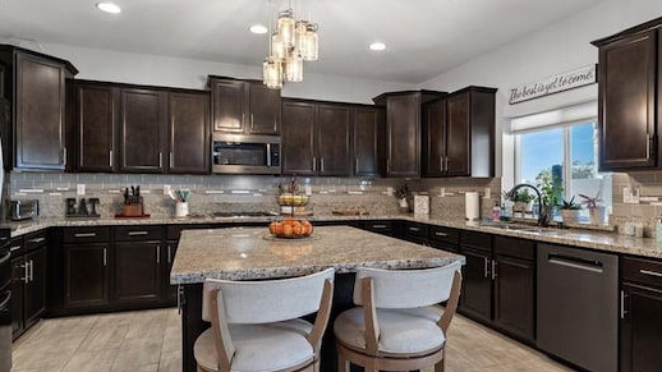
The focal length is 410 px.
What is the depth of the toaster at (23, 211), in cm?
365.4
